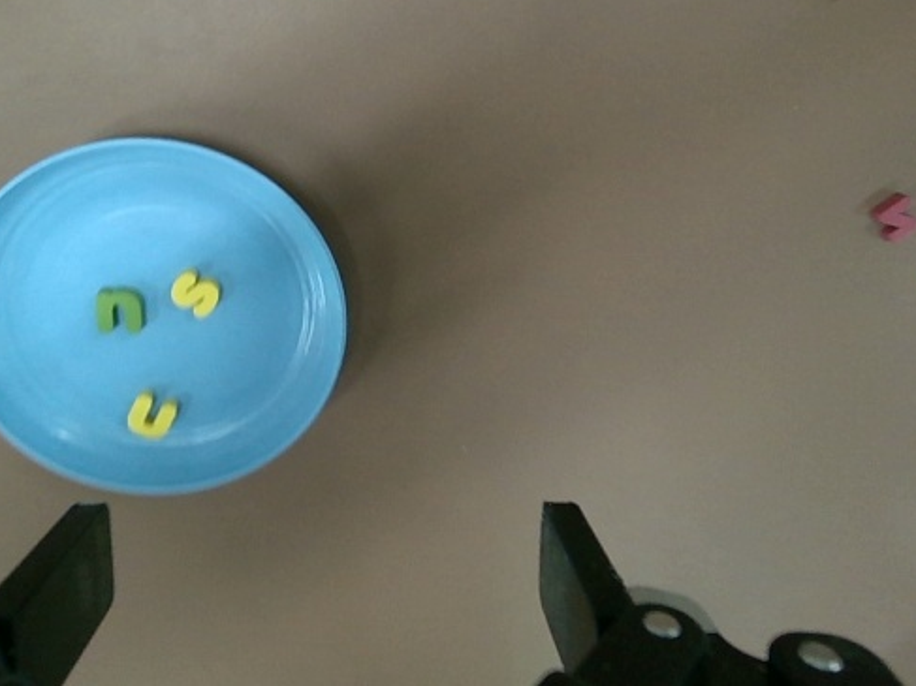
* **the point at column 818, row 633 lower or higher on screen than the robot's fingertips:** Lower.
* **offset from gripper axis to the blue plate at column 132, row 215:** Left: 11.4 cm / up: 5.8 cm.
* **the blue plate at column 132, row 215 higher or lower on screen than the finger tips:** Higher.
